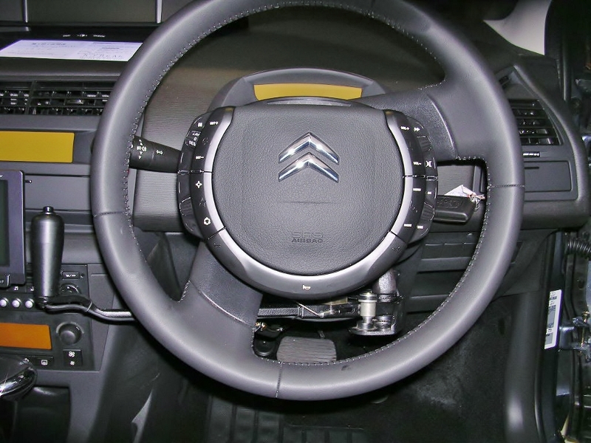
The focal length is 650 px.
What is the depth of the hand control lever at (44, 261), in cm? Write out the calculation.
Edge pixels: (47, 206), (46, 302)
Actual span ≈ 9.8 cm
Span in pixels = √((47 − 46)² + (302 − 206)²) = 96 px
Depth = focal length × actual span / span in pixels = 650 × 9.8 / 96 = 66.4 cm
